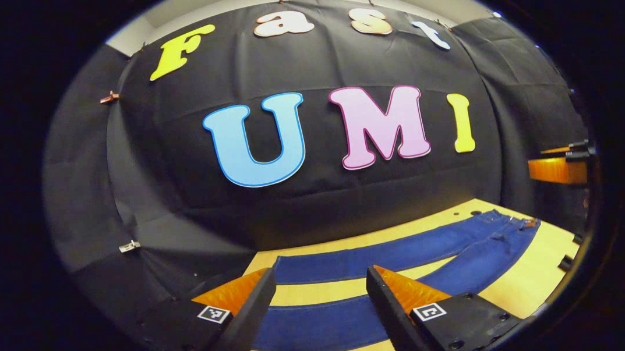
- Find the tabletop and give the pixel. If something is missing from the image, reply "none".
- 320,292
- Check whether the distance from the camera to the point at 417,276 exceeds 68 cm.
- nope
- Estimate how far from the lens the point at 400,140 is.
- 65.5 cm
